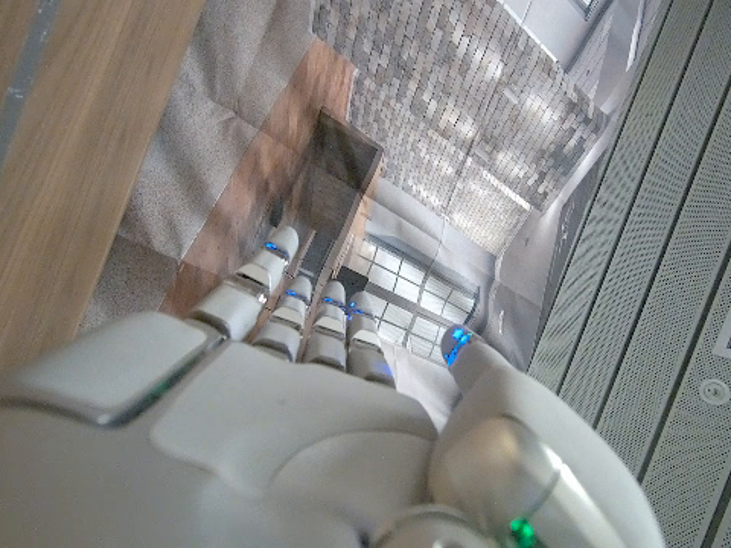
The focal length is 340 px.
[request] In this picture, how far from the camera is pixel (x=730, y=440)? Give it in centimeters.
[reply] 88.8 cm
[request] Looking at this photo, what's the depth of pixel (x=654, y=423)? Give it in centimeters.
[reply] 106.0 cm
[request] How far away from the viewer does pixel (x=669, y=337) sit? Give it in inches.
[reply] 43.4 in
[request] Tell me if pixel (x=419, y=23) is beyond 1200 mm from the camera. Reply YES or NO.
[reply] NO
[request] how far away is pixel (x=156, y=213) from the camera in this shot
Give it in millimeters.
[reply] 504 mm
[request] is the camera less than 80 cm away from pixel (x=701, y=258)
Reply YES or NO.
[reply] NO
